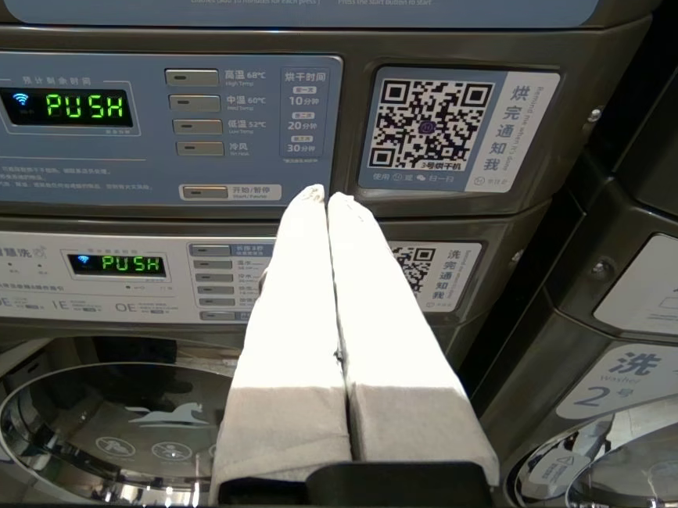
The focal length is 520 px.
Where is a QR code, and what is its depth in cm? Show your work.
Position in the image: (429, 114)
Edge pixels: (375, 122), (480, 128)
Span in the image = sqrt((480 - 375)**2 + (128 - 122)**2) = 105 px
True span ~ 6.1 cm
Distance = focal length * true span / span in the image = 520 * 6.1 / 105 = 30.2 cm
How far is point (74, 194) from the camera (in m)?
0.324
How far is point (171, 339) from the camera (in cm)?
48.0
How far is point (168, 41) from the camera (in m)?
0.249
